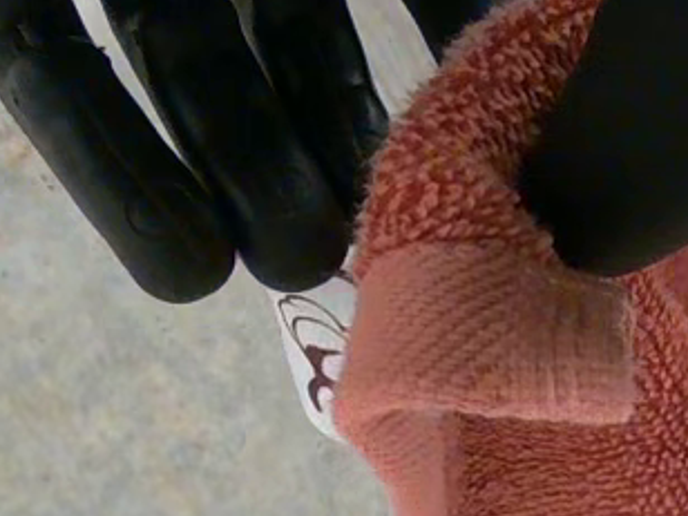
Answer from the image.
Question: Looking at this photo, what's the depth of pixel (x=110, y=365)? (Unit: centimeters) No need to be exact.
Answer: Approx. 61 centimeters.

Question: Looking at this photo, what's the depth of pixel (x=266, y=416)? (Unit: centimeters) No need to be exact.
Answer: Approx. 64 centimeters.

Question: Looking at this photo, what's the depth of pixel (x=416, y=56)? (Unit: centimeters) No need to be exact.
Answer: Approx. 67 centimeters.

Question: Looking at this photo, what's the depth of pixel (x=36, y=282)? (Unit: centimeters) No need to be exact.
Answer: Approx. 60 centimeters.

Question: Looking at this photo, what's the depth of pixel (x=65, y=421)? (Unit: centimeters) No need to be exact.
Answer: Approx. 60 centimeters.

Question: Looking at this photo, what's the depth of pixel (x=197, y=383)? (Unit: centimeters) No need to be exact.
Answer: Approx. 63 centimeters.

